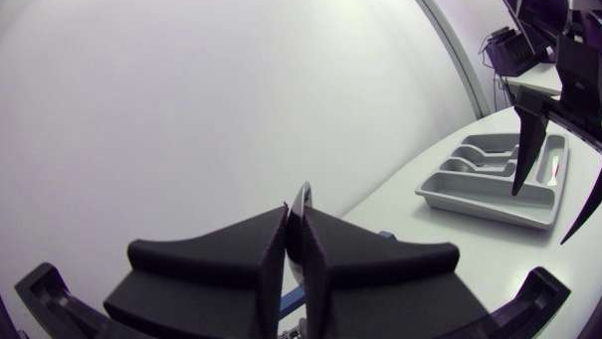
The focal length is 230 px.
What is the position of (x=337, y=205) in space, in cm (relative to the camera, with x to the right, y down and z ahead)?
(12.4, 12.2, 74.9)

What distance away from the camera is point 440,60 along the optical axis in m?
0.902

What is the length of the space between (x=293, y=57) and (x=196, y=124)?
0.389 metres

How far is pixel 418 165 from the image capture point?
726mm

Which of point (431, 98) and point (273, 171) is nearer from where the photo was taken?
point (273, 171)

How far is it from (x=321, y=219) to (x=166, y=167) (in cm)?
65.4

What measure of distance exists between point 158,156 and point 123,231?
285 mm

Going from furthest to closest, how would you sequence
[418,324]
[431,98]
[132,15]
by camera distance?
1. [431,98]
2. [132,15]
3. [418,324]

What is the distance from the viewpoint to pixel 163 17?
0.561 meters

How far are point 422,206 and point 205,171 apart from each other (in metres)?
0.611

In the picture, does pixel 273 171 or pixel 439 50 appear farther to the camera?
pixel 439 50

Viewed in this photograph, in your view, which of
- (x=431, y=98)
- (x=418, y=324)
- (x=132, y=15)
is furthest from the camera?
(x=431, y=98)

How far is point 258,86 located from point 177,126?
282 millimetres

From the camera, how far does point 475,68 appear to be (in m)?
1.004

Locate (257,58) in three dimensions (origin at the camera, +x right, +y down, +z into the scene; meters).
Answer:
(-0.142, -0.362, 0.662)

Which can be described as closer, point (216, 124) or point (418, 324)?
point (418, 324)

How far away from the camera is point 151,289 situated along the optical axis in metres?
0.033

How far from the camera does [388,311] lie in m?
0.032

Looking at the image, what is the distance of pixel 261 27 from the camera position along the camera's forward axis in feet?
2.169

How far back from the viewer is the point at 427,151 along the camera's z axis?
77.2 centimetres

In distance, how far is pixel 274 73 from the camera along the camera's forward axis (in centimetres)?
68.0

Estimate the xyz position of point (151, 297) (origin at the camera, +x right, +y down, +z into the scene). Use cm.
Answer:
(-2.8, 2.5, 3.1)

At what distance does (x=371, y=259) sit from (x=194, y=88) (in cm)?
71.5
